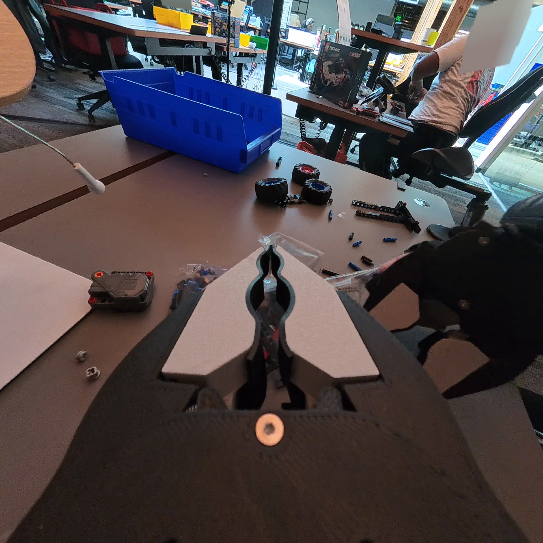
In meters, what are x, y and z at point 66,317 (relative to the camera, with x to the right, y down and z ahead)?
(-0.182, 0.041, 0.202)

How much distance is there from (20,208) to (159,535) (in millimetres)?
405

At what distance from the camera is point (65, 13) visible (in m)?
1.578

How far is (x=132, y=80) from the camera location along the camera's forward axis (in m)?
0.461

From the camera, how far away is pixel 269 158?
0.539 m

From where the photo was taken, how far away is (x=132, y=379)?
6.3 cm

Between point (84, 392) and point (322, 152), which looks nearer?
point (84, 392)

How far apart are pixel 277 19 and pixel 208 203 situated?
4.353 ft

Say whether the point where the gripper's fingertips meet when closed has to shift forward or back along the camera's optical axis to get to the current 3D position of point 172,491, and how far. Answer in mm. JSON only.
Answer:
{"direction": "back", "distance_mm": 111}

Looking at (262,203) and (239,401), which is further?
(262,203)

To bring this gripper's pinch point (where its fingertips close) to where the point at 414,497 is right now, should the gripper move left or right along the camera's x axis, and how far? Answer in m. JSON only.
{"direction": "right", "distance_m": 0.025}

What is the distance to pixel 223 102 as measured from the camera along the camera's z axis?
55.1cm

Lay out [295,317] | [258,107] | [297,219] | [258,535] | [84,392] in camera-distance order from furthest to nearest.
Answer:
[258,107] → [297,219] → [84,392] → [295,317] → [258,535]

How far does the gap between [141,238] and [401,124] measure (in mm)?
1693

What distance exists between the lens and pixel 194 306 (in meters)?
0.087

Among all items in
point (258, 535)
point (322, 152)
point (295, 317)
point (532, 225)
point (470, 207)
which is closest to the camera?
point (258, 535)

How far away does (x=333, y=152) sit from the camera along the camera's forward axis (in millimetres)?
1568

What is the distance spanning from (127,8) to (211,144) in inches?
212.81

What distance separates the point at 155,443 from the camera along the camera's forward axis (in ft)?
0.155

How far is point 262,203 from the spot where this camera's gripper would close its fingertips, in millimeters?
267

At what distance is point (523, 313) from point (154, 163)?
524 mm

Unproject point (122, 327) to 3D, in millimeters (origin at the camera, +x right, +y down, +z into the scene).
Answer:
(-136, 51, 208)

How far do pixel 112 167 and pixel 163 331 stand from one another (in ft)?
1.441

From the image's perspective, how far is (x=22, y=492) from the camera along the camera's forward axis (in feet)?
0.436

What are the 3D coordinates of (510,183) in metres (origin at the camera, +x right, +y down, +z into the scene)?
(3.105, -1.148, 2.958)

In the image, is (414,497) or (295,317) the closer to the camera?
(414,497)

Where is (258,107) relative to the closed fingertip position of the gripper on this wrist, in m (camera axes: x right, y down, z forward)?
(-0.030, -0.369, 0.382)
